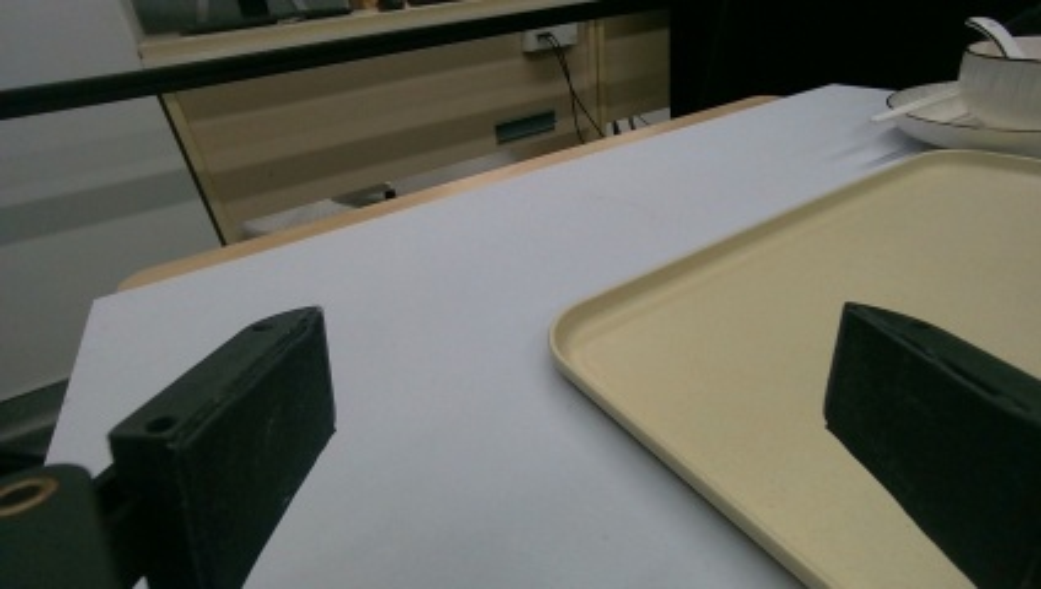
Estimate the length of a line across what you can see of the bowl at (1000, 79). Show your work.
Physical size: about 5.3 cm
Edge pixels: (999, 50), (999, 126)
Apparent size = 126 - 50 = 76 px
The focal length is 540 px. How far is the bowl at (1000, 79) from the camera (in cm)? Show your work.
Distance from the camera = focal length * physical size / apparent size = 540 * 5.3 / 76 = 37.7 cm
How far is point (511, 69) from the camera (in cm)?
147.3
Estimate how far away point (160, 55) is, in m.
1.063
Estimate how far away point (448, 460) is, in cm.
20.5
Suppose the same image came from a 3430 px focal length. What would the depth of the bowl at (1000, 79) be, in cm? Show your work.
Distance from the camera = focal length * physical size / apparent size = 3430 * 5.3 / 76 = 239.2 cm
